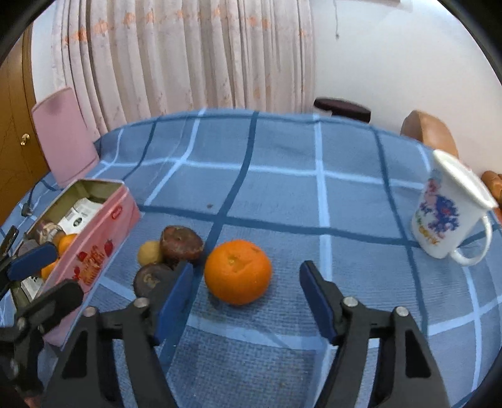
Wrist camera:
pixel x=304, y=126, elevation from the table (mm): 41
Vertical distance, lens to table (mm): 138
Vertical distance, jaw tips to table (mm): 21
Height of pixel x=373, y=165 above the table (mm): 17
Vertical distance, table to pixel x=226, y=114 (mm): 51
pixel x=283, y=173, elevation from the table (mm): 0
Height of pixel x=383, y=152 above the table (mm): 34
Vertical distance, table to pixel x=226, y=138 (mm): 21
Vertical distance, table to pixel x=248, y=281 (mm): 28
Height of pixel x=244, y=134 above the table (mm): 26
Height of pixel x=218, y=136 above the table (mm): 24
